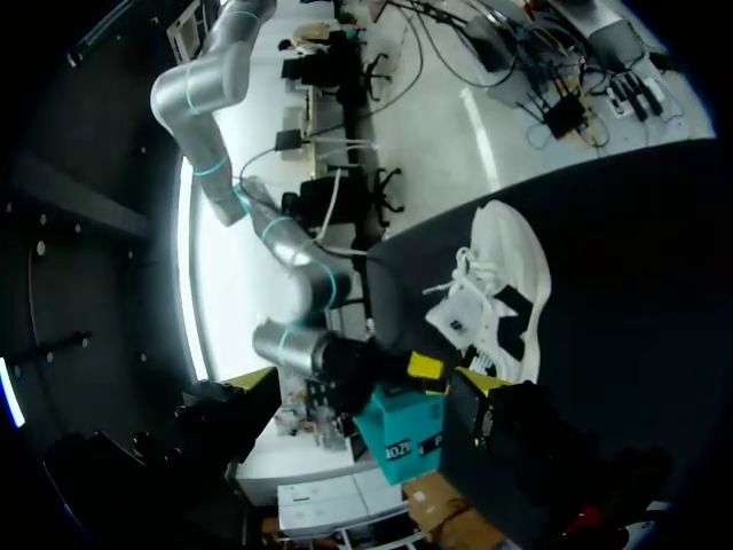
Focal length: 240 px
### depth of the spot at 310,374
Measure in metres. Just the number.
0.4

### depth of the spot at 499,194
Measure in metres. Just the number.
0.3

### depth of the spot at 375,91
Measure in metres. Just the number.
2.3

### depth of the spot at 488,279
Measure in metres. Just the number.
0.3

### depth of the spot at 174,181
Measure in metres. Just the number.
2.2

